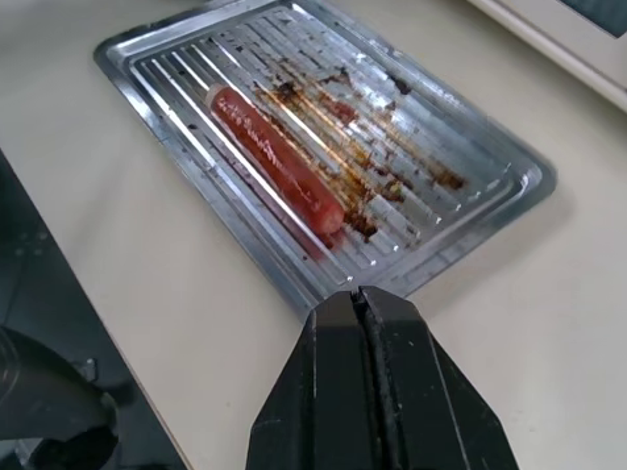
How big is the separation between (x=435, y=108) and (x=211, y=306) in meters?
0.16

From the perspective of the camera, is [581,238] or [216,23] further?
[216,23]

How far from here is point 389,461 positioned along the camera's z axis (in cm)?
5.8

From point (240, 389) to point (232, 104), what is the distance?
148 millimetres

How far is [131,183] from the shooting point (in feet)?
0.85

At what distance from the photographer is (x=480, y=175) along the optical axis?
25.1 centimetres

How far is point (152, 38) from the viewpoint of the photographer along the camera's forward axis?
31.4 cm

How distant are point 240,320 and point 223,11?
0.695 feet

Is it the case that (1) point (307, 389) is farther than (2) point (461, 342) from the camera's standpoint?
No

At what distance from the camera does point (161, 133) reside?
0.28m

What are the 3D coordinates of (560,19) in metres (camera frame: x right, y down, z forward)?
(0.123, -0.108, 0.259)

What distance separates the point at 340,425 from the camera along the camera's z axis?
6.0cm

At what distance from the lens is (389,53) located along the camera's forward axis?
31.2 cm

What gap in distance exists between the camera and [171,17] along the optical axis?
12.70 inches

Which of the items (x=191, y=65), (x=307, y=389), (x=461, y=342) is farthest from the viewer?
(x=191, y=65)

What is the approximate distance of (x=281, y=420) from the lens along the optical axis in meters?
0.06

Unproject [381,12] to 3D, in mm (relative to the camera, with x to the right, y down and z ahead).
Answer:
(45, -145, 345)

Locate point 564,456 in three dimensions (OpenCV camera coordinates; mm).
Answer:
(90, 79, 178)

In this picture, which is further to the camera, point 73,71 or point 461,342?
point 73,71

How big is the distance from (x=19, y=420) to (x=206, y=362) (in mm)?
354

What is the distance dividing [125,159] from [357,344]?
0.742 feet

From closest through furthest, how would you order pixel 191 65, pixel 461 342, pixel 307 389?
pixel 307 389 → pixel 461 342 → pixel 191 65

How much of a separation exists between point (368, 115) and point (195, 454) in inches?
7.35
